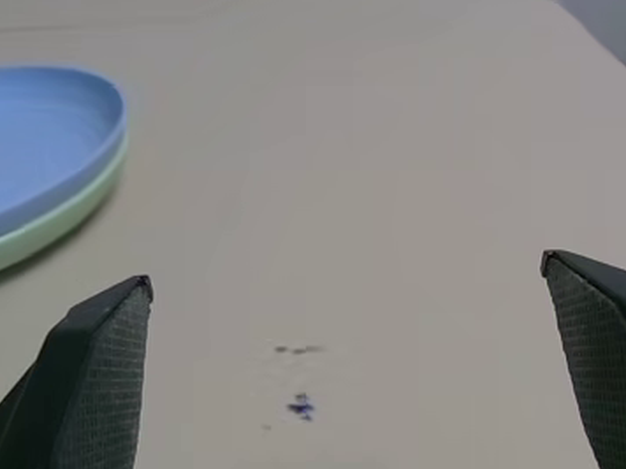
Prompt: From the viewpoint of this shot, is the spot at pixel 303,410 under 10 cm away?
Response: Nope

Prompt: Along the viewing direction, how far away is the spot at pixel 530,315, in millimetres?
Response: Depth: 261 mm.

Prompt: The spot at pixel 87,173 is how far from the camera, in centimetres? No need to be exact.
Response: Estimated at 29 cm.

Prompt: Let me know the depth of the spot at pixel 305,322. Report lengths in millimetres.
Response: Somewhere near 259 mm.

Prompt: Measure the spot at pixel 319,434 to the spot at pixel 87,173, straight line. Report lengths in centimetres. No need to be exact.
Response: approx 15 cm

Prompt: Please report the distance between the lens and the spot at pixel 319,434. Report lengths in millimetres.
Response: Around 216 mm.

